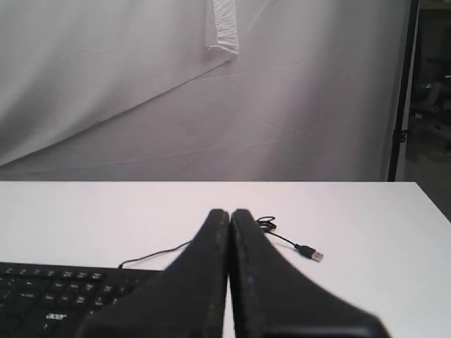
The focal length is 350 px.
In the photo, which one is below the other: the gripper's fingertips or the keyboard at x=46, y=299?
The keyboard at x=46, y=299.
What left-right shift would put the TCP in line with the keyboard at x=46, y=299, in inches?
Left: 8.0 inches.
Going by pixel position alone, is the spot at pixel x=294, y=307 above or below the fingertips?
Below.
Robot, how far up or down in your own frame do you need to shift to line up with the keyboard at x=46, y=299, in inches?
Down: 8.8 inches.
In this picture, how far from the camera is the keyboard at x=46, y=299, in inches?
15.8 inches.
